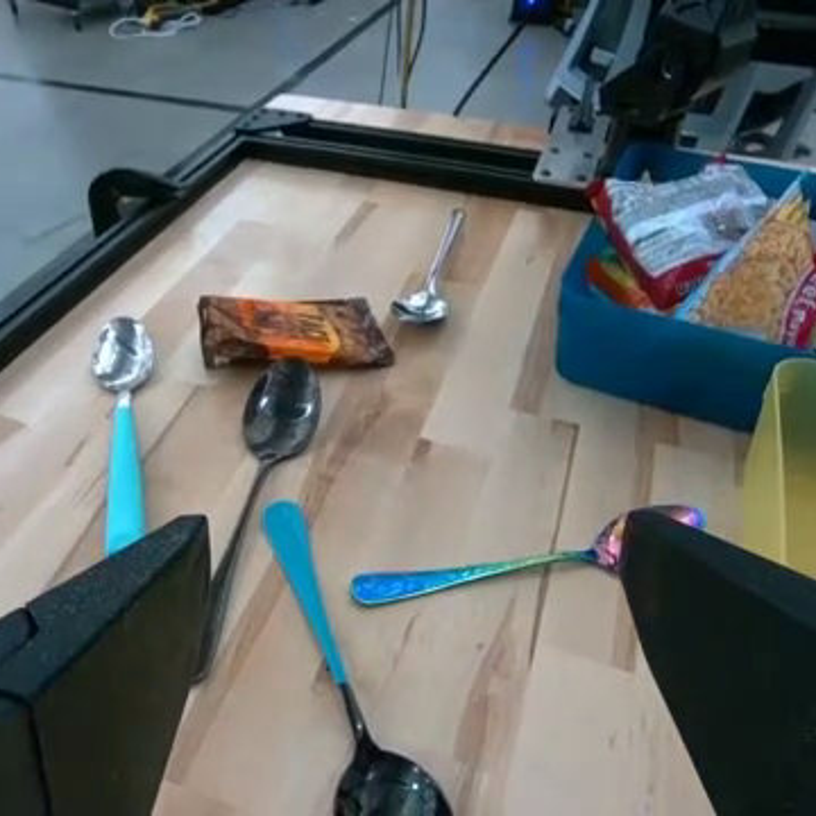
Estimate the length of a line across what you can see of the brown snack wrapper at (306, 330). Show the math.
Real size: about 12.4 cm
Edge pixels: (200, 330), (381, 330)
Apparent size = 381 - 200 = 181 px
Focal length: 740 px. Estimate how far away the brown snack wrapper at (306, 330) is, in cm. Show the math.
Distance from the camera = focal length * real size / apparent size = 740 * 12.4 / 181 = 50.7 cm
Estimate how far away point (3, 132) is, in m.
3.084
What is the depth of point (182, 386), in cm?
46.5
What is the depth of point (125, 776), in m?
0.078
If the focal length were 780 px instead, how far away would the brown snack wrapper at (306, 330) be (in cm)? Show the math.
Distance from the camera = focal length * real size / apparent size = 780 * 12.4 / 181 = 53.4 cm
